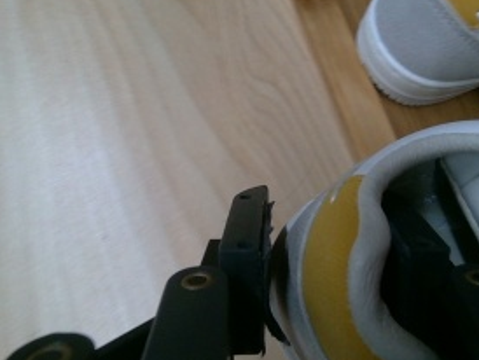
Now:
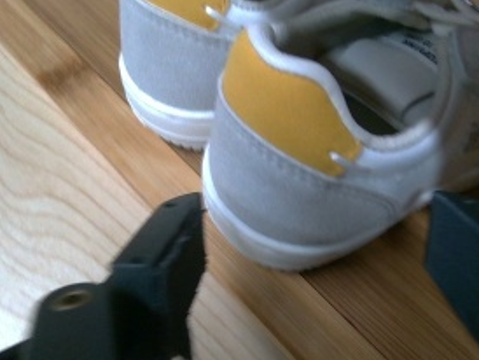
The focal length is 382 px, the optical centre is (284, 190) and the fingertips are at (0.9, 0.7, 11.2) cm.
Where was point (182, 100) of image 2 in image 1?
[411, 62]
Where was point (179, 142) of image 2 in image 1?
[383, 87]
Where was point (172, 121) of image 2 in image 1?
[390, 72]
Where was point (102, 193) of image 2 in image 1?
[310, 98]
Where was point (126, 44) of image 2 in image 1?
[390, 4]
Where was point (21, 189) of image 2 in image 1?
[256, 72]
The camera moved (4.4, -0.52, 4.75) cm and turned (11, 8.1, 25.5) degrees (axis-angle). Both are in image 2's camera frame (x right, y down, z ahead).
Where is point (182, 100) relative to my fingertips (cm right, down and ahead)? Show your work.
Same point in image 1: (411, 62)
Lens distortion: small
Corrected for the turn = (411, 62) rotated by (-11, -8.1, -25.5) degrees = (304, 113)
Shift in x = 304 - 182 = 122 px
Pixels from centre = 304 - 284 = 20 px
Depth = (focal length * move right - pixels from centre * move ahead) / shift = (382 * 4.4 - 20 * 4.75) / 122 = (1680.8 - 95) / 122 = 1585.8 / 122 = 13.0 cm
Right of the camera = (x - centre x) * depth / focal length = (182 - 284) * 13.0 / 382 = -3.5 cm
Down from the camera = (y - centre y) * depth / focal length = (100 - 190) * 13.0 / 382 = -3.1 cm
Offset = (right, down, depth) - fingertips = (-3.5, -3.1, 13.0) - (0.9, 0.7, 11.2) = (-4.4, -3.8, 1.8) cm
Is that point where the fingertips would close? no
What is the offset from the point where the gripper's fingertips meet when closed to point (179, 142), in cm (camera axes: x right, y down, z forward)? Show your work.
Same point in image 1: (383, 87)
Lens distortion: small
Corrected for the turn = (383, 87) rotated by (-11, -8.1, -25.5) degrees = (291, 143)
Shift in x = 291 - 179 = 112 px
Pixels from centre = 291 - 284 = 7 px
Depth = (focal length * move right - pixels from centre * move ahead) / shift = (382 * 4.4 - 7 * 4.75) / 112 = (1680.8 - 33.25) / 112 = 1647.55 / 112 = 14.7 cm
Right of the camera = (x - centre x) * depth / focal length = (179 - 284) * 14.7 / 382 = -4.0 cm
Down from the camera = (y - centre y) * depth / focal length = (142 - 190) * 14.7 / 382 = -1.8 cm
Offset = (right, down, depth) - fingertips = (-4.0, -1.8, 14.7) - (0.9, 0.7, 11.2) = (-4.9, -2.5, 3.5) cm
Is that point where the fingertips would close? no
